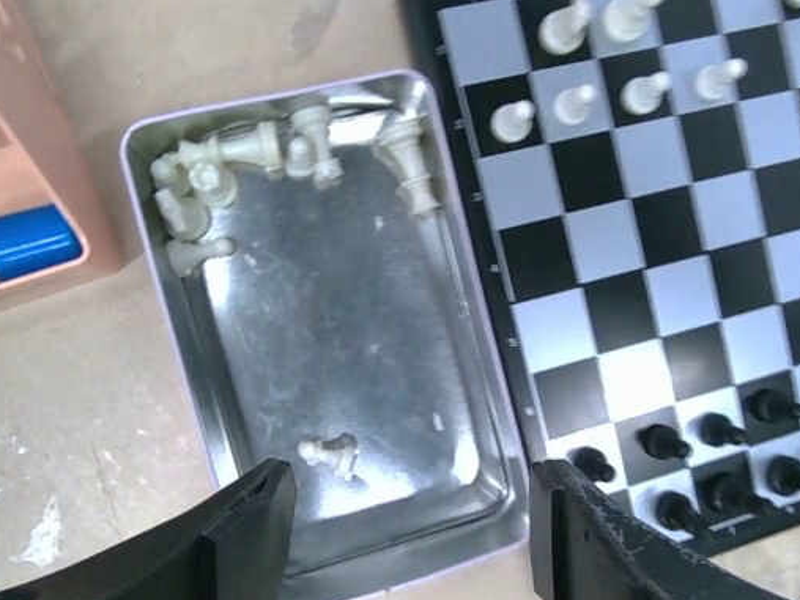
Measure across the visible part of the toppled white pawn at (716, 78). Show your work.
Actual size ≈ 2.5 cm
Edges: (699, 96), (737, 58)
Size in pixels = sqrt((737 - 699)^2 + (96 - 58)^2) = 54 px
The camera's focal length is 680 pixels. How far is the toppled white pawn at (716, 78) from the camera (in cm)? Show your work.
Depth = focal length * actual size / size in pixels = 680 * 2.5 / 54 = 31.5 cm
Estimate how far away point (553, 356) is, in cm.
30.3
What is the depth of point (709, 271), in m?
0.314
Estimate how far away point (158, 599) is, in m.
0.074
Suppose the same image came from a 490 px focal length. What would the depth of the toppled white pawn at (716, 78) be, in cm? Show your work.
Depth = focal length * actual size / size in pixels = 490 * 2.5 / 54 = 22.7 cm
